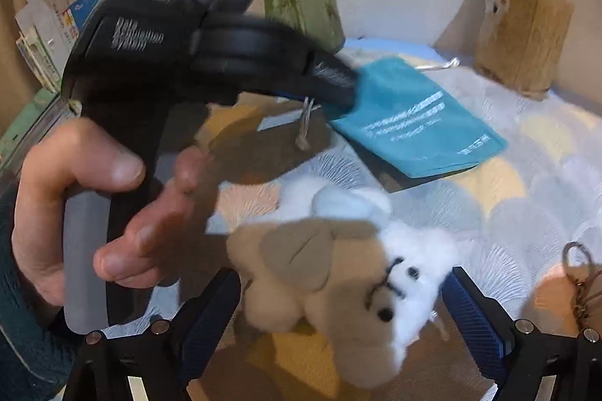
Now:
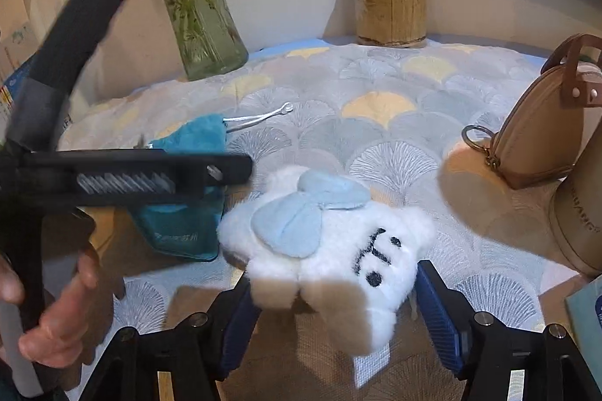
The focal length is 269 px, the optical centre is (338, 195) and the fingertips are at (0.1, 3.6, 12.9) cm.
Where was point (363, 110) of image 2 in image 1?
[466, 177]
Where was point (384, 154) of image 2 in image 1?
[474, 258]
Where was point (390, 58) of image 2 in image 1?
[510, 106]
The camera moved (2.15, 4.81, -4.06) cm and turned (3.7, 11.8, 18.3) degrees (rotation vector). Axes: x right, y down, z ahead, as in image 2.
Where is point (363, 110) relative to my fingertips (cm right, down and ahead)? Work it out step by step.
Same point in image 1: (466, 177)
Lens distortion: small
With the camera's turn undone = (466, 177) rotated by (-3.7, -11.8, -18.3) degrees = (395, 167)
Disparity in y = 167 - 110 = 57 px
Pixels from centre = 167 - 195 = -28 px
Depth = (focal length · move down - pixels from centre · move ahead) / disparity = (269 · 4.81 - (-28) · (-4.06)) / 57 = (1293.89 - 113.68) / 57 = 1180.21 / 57 = 20.7 cm
Right of the camera ≈ 2.0 cm
Down from the camera ≈ -6.8 cm
Offset = (right, down, depth) - fingertips = (2.0, -6.8, 20.7) - (0.1, 3.6, 12.9) = (1.9, -10.4, 7.8) cm
Between the fingers? no
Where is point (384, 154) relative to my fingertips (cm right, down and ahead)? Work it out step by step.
Same point in image 1: (474, 258)
Lens distortion: large, but it has little effect on this depth
With the camera's turn undone = (474, 258) rotated by (-3.7, -11.8, -18.3) degrees = (426, 236)
Disparity in y = 236 - 154 = 82 px
Pixels from centre = 236 - 195 = 41 px
Depth = (focal length · move down - pixels from centre · move ahead) / disparity = (269 · 4.81 - 41 · (-4.06)) / 82 = (1293.89 - (-166.46)) / 82 = 1460.35 / 82 = 17.8 cm
Right of the camera = (x - centre x) · depth / focal length = (384 - 338) · 17.8 / 269 = 3.0 cm
Down from the camera = (y - centre y) · depth / focal length = (154 - 195) · 17.8 / 269 = -2.7 cm
Offset = (right, down, depth) - fingertips = (3.0, -2.7, 17.8) - (0.1, 3.6, 12.9) = (2.9, -6.3, 4.9) cm
Between the fingers? no
